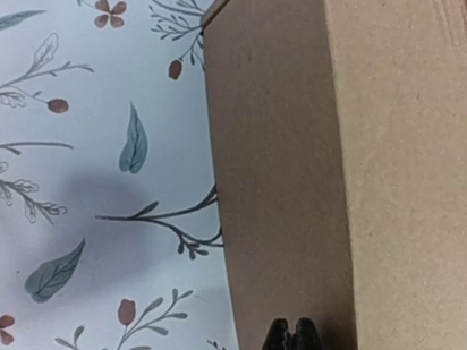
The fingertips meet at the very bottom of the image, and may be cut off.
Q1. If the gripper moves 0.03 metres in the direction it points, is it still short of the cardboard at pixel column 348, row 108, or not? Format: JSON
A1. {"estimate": false}

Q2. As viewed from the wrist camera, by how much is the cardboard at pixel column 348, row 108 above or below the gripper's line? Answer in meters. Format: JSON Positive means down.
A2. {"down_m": -0.058}

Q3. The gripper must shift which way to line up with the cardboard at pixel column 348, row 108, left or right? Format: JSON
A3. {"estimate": "right"}

